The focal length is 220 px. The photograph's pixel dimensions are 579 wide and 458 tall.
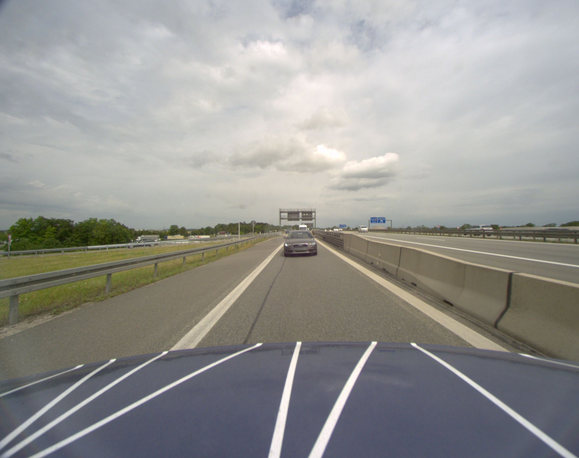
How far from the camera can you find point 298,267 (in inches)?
373

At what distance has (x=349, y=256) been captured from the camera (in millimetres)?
12433

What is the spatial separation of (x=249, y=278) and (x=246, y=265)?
3177 millimetres

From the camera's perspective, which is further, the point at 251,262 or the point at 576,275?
the point at 251,262

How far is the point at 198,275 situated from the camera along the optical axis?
28.6 feet

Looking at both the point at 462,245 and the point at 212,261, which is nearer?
the point at 212,261

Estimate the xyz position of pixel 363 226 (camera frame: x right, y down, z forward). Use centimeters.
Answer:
(2284, -62, 6689)

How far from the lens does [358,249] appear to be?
11562mm

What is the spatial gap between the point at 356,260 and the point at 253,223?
21.4 meters

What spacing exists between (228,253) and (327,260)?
25.6ft

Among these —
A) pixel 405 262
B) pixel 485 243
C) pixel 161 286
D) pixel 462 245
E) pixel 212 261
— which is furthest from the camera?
pixel 485 243

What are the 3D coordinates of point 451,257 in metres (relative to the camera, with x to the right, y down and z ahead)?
(8.11, 1.42, 10.75)

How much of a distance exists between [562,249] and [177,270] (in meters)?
20.8

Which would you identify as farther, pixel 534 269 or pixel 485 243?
pixel 485 243

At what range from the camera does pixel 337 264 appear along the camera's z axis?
9911 mm

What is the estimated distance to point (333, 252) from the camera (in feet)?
47.8

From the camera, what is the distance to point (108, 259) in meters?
17.4

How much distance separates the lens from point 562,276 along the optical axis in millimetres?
6340

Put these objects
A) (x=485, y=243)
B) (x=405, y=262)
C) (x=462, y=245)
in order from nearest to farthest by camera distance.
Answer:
(x=405, y=262) → (x=462, y=245) → (x=485, y=243)

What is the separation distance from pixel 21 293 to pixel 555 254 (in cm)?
1900

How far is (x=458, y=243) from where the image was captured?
58.8 ft

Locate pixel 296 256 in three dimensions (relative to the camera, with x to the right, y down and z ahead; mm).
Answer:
(460, 1638, 13071)

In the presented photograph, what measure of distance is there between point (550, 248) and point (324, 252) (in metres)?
13.8
